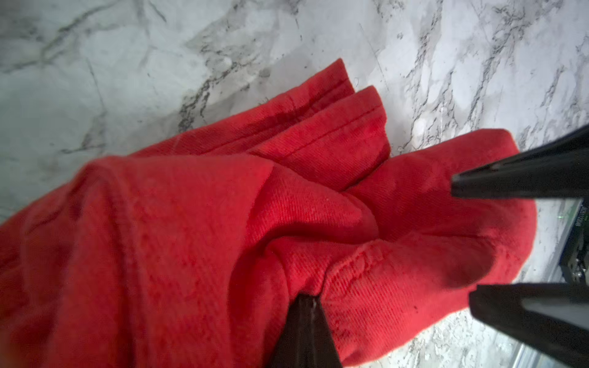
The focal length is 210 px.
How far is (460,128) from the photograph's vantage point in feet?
0.64

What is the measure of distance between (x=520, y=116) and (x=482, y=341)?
26.0cm

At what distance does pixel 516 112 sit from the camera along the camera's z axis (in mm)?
242

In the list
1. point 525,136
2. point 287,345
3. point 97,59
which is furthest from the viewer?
point 525,136

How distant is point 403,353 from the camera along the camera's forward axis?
18.4 centimetres

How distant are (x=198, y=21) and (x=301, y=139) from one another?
0.237 feet

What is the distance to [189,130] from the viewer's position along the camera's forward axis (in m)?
0.09

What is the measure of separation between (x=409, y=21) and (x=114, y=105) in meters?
0.20

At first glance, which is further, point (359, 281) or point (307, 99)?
point (307, 99)

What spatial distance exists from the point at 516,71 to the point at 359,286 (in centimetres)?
31.6

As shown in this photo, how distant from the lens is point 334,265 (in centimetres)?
7.6

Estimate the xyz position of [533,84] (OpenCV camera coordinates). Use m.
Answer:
(0.289, -0.121, 0.255)

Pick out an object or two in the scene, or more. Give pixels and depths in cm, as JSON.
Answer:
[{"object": "red cloth", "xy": [318, 270], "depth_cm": 7.5}]

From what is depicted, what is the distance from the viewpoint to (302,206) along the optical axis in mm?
83

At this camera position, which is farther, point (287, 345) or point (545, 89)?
point (545, 89)

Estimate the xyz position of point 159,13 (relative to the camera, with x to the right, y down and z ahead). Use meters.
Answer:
(-0.063, -0.072, 0.091)

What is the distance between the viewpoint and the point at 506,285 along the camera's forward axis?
0.07m

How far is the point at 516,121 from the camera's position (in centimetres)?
24.4
